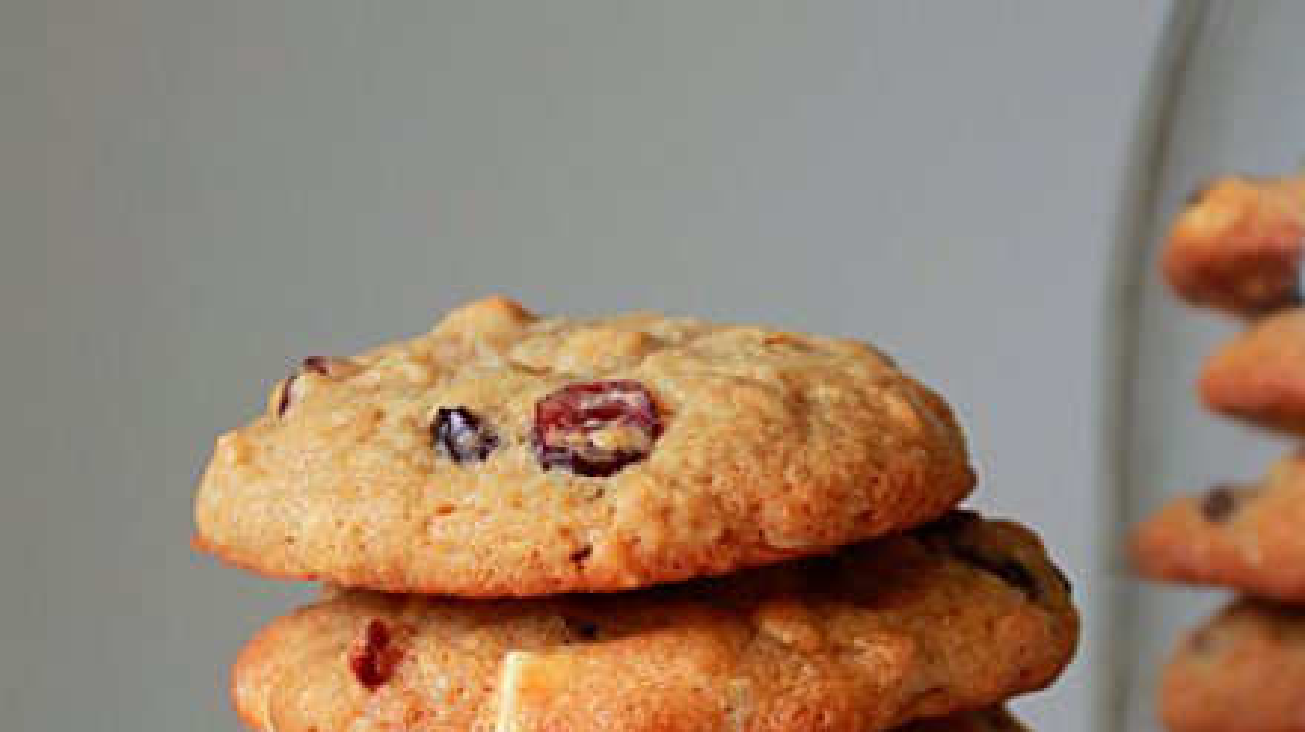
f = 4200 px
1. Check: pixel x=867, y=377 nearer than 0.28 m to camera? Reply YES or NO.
NO
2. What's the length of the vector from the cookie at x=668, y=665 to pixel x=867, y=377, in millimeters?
Straight line: 42 mm.
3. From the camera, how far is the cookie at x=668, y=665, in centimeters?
39.8 cm, roughly.
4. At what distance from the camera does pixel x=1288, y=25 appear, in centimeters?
Estimated at 51.0 cm.
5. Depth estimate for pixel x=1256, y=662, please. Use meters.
That's 0.498 m.
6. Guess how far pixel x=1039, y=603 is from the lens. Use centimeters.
42.9 cm.
